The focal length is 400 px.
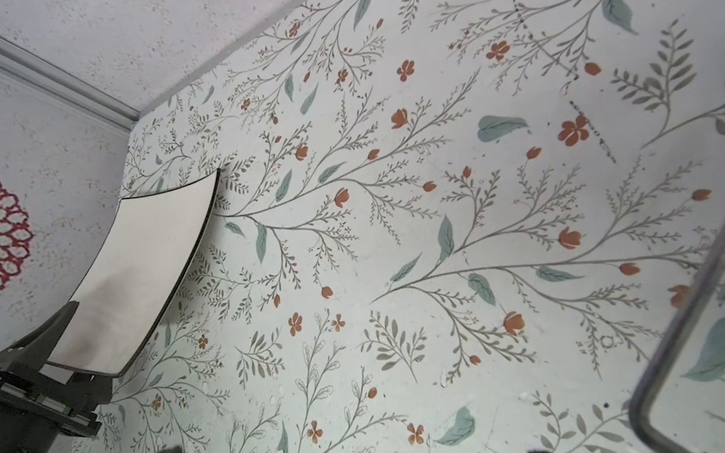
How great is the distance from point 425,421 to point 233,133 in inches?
14.10

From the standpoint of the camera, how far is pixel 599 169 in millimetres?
221

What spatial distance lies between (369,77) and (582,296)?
236 millimetres

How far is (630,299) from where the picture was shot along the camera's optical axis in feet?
0.642

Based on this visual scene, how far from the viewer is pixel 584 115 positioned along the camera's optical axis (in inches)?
9.24

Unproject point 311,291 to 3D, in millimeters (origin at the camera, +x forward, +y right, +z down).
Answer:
(320, -42, 50)

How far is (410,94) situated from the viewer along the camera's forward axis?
0.316 metres

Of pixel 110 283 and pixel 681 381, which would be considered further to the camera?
pixel 110 283

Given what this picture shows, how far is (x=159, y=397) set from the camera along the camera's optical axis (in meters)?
0.405

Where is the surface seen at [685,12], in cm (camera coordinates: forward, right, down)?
(21.9, 17.2, -10.6)

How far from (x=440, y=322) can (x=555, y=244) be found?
8.0 centimetres

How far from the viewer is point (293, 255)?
0.345m

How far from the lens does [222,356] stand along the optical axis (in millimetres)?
363

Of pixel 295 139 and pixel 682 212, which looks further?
pixel 295 139

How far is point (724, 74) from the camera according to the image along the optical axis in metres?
0.201

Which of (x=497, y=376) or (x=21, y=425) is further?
(x=21, y=425)

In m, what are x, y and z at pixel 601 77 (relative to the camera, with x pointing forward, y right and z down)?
(0.235, 0.138, -0.080)

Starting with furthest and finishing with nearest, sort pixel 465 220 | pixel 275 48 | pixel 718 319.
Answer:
pixel 275 48
pixel 465 220
pixel 718 319

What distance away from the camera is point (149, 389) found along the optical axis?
0.420 metres

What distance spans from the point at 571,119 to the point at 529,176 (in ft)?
0.126

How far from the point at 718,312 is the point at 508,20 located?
0.207 m

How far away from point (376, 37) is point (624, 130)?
216 mm

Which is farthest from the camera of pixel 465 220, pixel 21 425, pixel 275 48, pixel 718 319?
pixel 275 48
